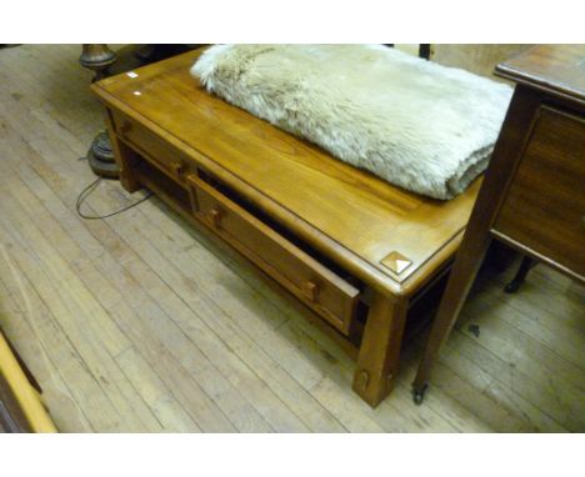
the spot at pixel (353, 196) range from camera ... 1.6 meters.
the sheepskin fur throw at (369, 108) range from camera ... 1.6 meters.
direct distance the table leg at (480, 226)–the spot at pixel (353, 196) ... 0.4 meters.
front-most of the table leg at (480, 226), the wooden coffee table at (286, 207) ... The table leg.
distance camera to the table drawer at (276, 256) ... 1.6 meters.
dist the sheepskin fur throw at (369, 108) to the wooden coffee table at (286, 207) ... 0.3 meters.
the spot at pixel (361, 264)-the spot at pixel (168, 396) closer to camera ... The spot at pixel (361, 264).
